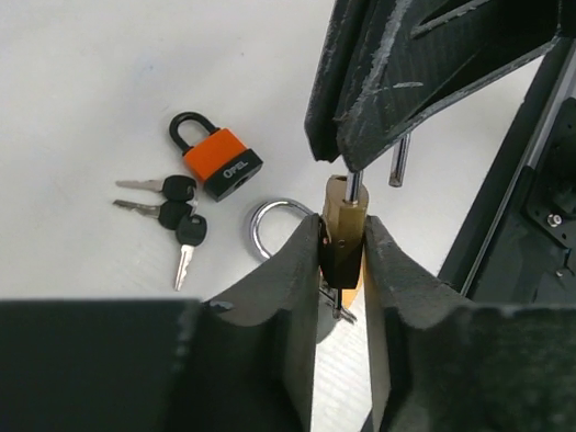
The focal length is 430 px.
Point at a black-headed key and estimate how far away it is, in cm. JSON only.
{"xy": [177, 188], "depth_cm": 31.3}
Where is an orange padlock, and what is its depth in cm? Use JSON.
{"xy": [221, 160], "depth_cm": 32.0}
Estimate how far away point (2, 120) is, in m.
0.288
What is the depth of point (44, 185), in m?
0.285
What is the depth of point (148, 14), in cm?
35.6
